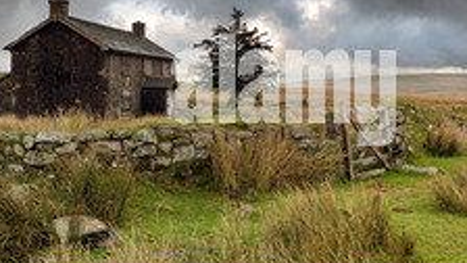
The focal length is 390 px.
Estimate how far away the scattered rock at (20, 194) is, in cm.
531.1
